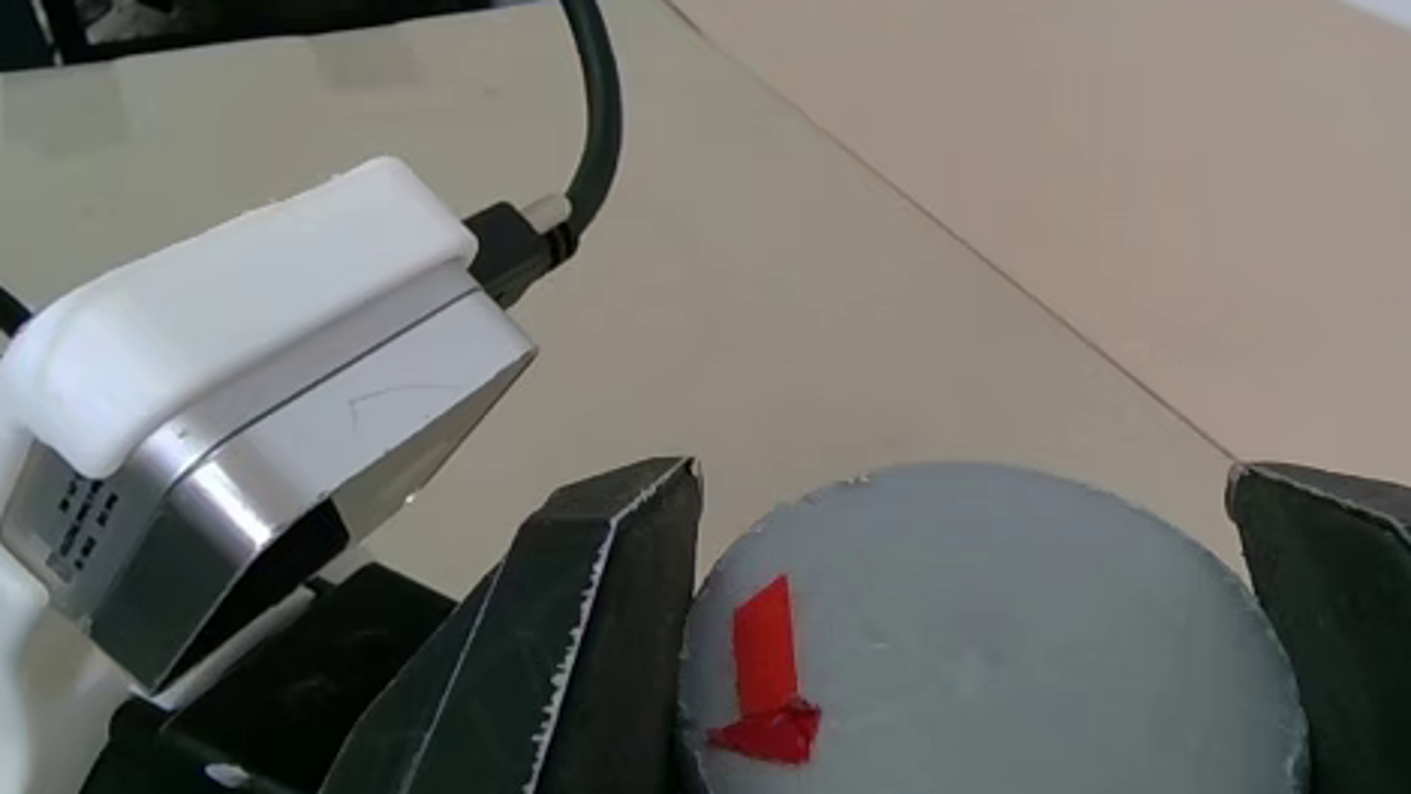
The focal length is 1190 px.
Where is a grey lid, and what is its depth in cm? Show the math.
Position in the image: (1057, 774)
Edges: (680, 696), (1305, 730)
Apparent size = √((1305 - 680)² + (730 - 696)²) = 626 px
Real size ≈ 4.4 cm
Depth = focal length × real size / apparent size = 1190 × 4.4 / 626 = 8.4 cm
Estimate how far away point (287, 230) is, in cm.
11.0
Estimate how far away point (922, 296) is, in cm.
41.9
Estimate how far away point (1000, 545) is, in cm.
9.4
